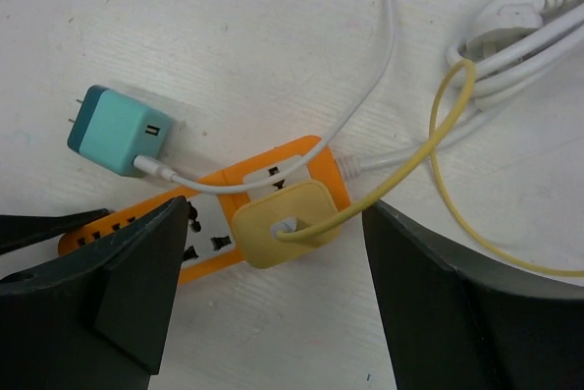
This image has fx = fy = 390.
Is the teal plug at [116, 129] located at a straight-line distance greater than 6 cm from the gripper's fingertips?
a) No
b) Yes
b) Yes

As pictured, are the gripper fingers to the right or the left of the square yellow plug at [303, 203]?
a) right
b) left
b) left

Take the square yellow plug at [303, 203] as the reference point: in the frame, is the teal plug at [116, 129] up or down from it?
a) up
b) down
a) up

